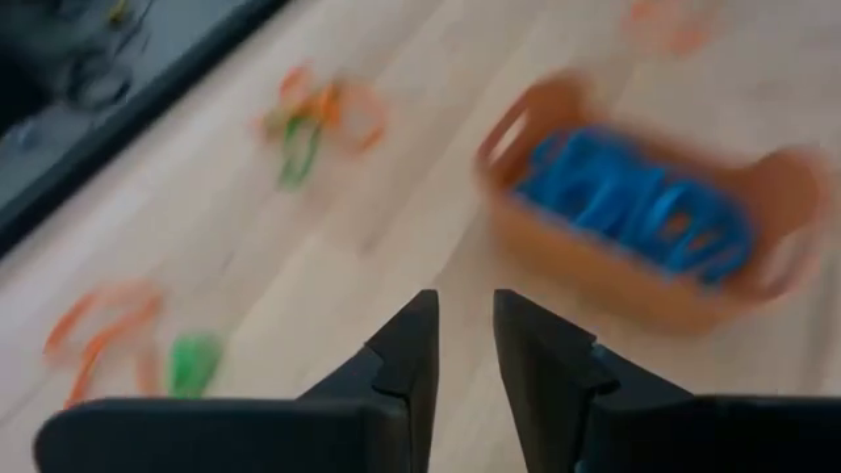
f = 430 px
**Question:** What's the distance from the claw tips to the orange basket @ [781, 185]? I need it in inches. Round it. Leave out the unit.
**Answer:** 8

